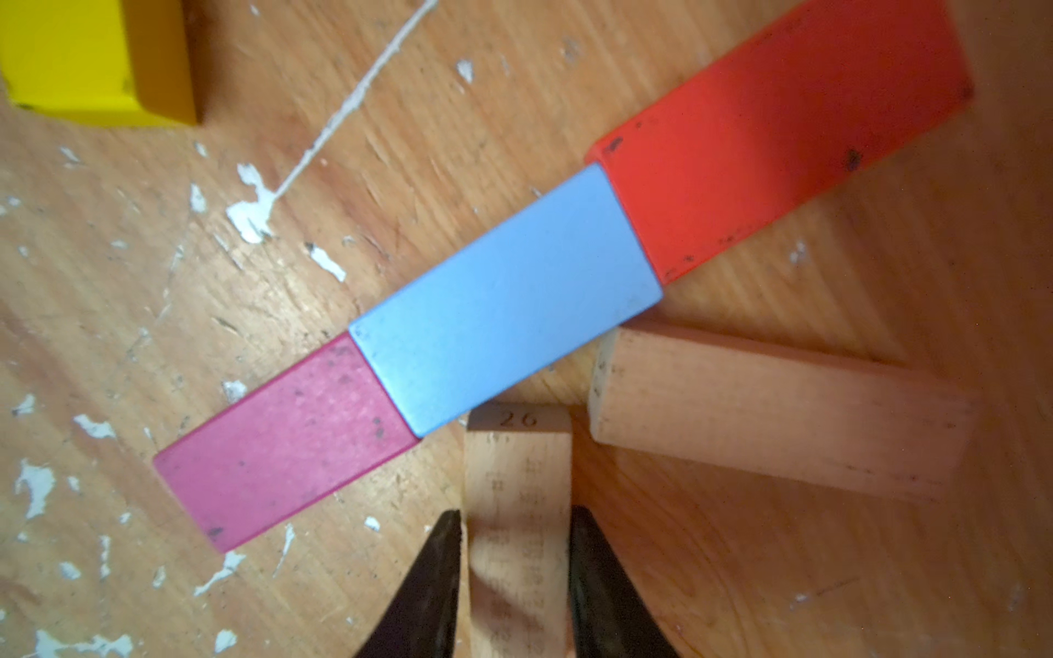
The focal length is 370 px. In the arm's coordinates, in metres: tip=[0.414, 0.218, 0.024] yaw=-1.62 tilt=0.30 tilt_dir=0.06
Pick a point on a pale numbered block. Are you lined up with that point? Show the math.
Pale numbered block: pixel (519, 467)
Going straight down, the gripper lands at: (517, 531)
Gap right in the picture ≈ 0.001 m
Gap up in the picture ≈ 0.022 m
Picture right, in the arm's axes = (cos(yaw), sin(yaw)) = (cos(-1.62), sin(-1.62)) = (-0.049, -0.999)
Picture up, in the arm's axes = (-sin(yaw), cos(yaw)) = (0.999, -0.049)
Move = gap right * picture right + gap up * picture up = 0.001 * (-0.049, -0.999) + 0.022 * (0.999, -0.049) = (0.022, -0.002) m
Goal = tip + move = (0.414, 0.218) + (0.022, -0.002) = (0.436, 0.216) m
Distance to move = sqrt(0.022^2 + (-0.002)^2) = 0.022 m
Lined up (within 0.02 m)? 0.022 >= 0.02, so no
